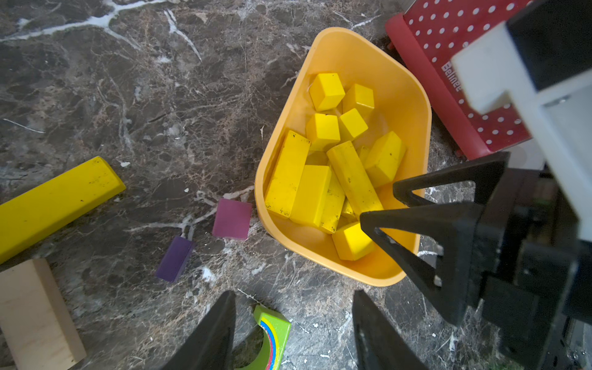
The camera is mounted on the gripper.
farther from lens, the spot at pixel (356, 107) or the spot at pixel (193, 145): spot at pixel (356, 107)
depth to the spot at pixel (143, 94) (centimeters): 21
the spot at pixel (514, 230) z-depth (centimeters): 10
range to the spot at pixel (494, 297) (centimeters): 9
